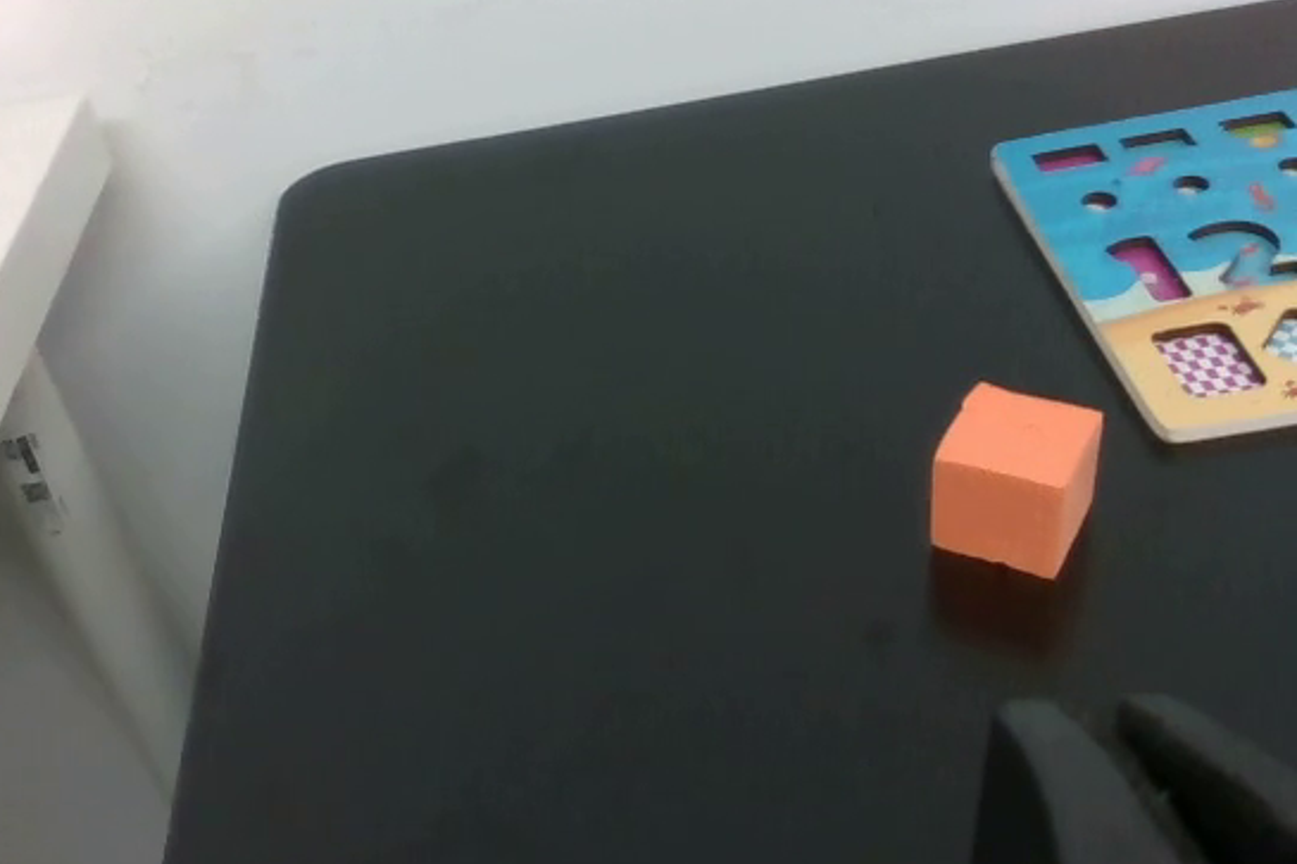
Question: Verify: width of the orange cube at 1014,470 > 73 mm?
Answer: no

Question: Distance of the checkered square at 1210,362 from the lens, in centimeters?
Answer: 42.8

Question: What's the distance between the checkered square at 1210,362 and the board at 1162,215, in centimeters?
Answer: 8.3

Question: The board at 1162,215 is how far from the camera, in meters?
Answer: 0.490

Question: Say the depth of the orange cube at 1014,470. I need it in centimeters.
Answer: 36.9

